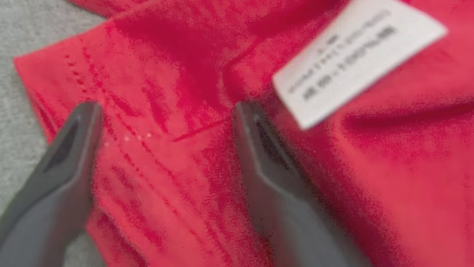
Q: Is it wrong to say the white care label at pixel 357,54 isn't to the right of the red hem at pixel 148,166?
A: yes
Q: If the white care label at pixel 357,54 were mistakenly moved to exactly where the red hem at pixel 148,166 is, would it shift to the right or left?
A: left
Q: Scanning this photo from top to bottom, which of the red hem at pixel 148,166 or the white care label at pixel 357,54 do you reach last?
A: the red hem
